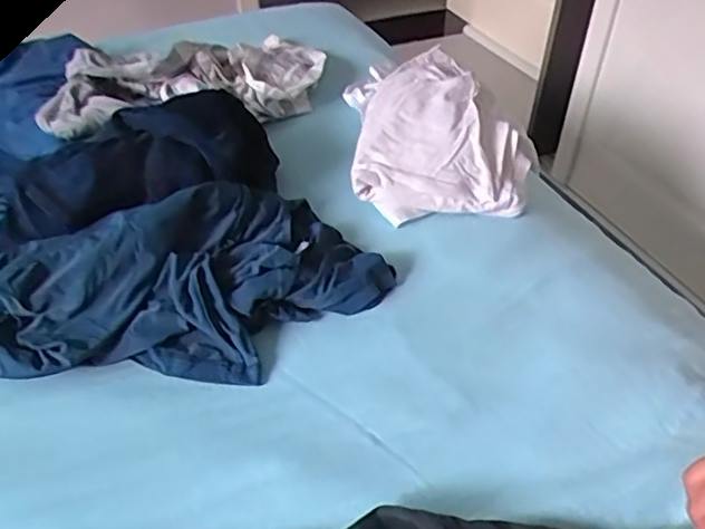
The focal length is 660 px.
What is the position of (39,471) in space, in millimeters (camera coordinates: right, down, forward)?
(-214, 141, 454)

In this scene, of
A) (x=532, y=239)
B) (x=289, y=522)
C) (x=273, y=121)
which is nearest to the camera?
(x=289, y=522)

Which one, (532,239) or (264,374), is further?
(532,239)

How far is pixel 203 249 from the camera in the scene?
56.8 centimetres

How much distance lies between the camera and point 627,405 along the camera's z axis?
499 mm

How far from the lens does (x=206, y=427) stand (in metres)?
0.481

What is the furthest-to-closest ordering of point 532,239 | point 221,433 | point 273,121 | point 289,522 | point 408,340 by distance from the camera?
point 273,121 > point 532,239 > point 408,340 > point 221,433 > point 289,522

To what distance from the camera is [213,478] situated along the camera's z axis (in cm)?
45.3

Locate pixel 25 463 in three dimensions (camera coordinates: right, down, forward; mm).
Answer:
(-225, 137, 457)

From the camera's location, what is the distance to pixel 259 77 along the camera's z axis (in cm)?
77.4

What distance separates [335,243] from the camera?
1.978 feet

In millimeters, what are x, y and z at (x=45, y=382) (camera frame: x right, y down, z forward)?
(-232, 89, 501)

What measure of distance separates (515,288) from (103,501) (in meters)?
0.368

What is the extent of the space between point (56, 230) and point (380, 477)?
33.9 centimetres

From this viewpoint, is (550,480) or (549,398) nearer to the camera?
(550,480)

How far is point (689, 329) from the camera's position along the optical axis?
1.860 feet

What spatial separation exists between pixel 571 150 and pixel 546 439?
104.5 cm

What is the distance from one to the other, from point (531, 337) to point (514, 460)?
0.399 ft

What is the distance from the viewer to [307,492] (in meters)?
0.443

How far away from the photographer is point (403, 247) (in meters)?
0.620

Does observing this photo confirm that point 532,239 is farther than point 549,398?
Yes

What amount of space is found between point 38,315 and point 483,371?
1.162ft

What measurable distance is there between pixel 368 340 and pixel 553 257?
194 mm
